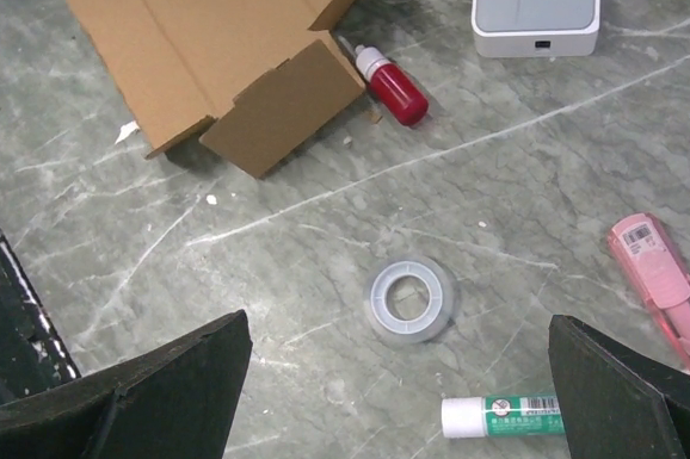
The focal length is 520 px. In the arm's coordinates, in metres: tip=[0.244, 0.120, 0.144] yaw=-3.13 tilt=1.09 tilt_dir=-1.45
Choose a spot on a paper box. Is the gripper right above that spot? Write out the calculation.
Paper box: pixel (232, 69)
Going straight down, the gripper lands at: (459, 349)
Error right in the picture ~ -0.119 m
Error up in the picture ~ 0.152 m
Picture right, in the arm's axes = (cos(yaw), sin(yaw)) = (cos(-3.13), sin(-3.13)) = (-1.000, -0.012)
Picture up, in the arm's axes = (-sin(yaw), cos(yaw)) = (0.012, -1.000)
Move = error right * picture right + error up * picture up = -0.119 * (-1.000, -0.012) + 0.152 * (0.012, -1.000) = (0.121, -0.151) m
Target = tip + move = (0.244, 0.120) + (0.121, -0.151) = (0.365, -0.031) m
Length of the move = sqrt(0.121**2 + (-0.151)**2) = 0.193 m
Lined up (within 0.02 m)? 0.193 >= 0.02, so no
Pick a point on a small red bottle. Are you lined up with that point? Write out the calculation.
Small red bottle: pixel (389, 84)
Going straight down, the gripper lands at: (459, 349)
Error right in the picture ~ -0.035 m
Error up in the picture ~ 0.149 m
Picture right, in the arm's axes = (cos(yaw), sin(yaw)) = (cos(-3.13), sin(-3.13)) = (-1.000, -0.012)
Picture up, in the arm's axes = (-sin(yaw), cos(yaw)) = (0.012, -1.000)
Move = error right * picture right + error up * picture up = -0.035 * (-1.000, -0.012) + 0.149 * (0.012, -1.000) = (0.037, -0.149) m
Target = tip + move = (0.244, 0.120) + (0.037, -0.149) = (0.281, -0.029) m
Length of the move = sqrt(0.037**2 + (-0.149)**2) = 0.154 m
Lined up (within 0.02 m)? 0.154 >= 0.02, so no
